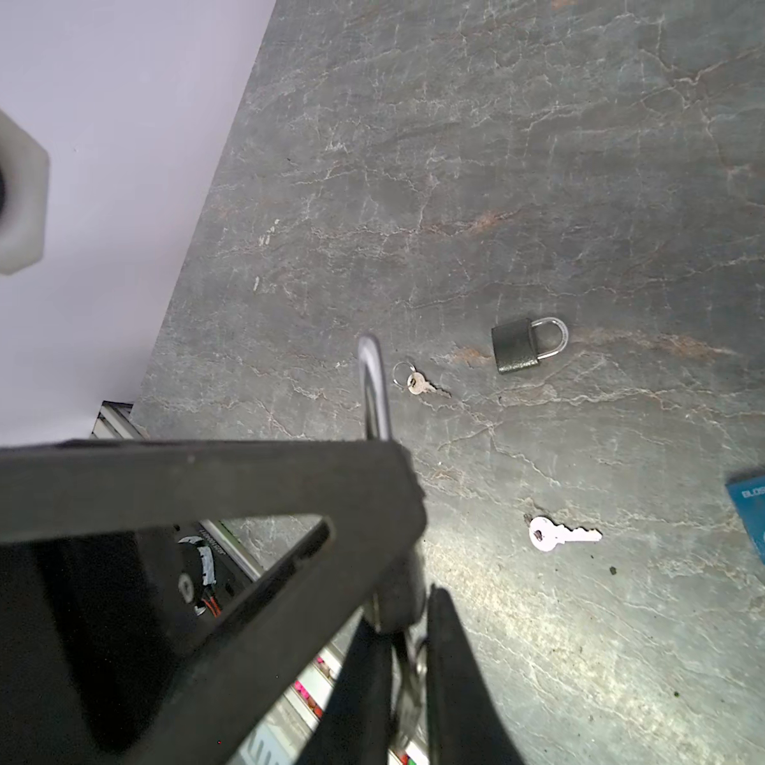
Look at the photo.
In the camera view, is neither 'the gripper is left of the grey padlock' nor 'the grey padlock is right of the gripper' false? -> yes
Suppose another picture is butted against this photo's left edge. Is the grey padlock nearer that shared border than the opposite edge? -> no
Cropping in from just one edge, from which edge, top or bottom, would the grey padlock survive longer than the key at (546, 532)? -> bottom
